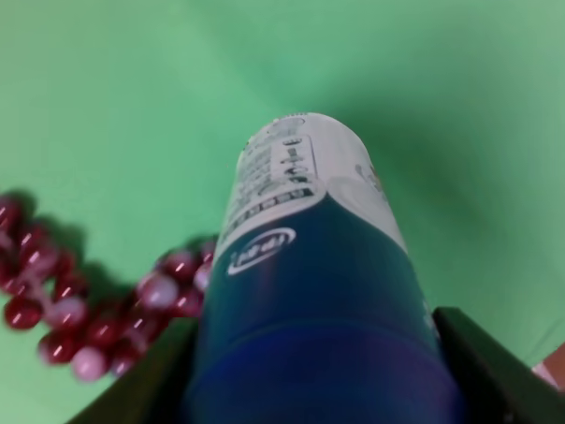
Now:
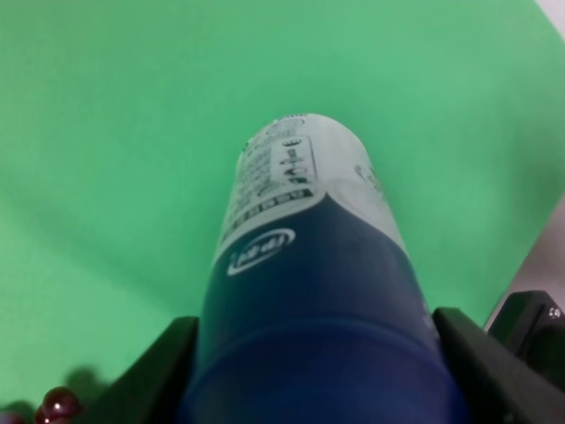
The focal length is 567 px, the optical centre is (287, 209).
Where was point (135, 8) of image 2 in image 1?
out of view
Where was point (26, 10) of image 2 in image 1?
out of view
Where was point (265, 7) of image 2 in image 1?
out of view
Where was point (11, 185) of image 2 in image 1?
[228, 39]
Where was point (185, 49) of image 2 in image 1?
out of view
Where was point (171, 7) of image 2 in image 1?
out of view
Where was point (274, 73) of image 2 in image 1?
out of view
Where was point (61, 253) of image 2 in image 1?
[265, 112]
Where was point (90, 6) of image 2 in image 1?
out of view
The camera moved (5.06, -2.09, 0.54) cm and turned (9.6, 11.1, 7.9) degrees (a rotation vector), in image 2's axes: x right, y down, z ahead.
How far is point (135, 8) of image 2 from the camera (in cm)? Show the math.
In image 1: out of view, so can't triangulate
Estimated depth ≈ 39.5 cm
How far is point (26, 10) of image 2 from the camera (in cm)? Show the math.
In image 1: out of view, so can't triangulate
Estimated depth ≈ 36.1 cm
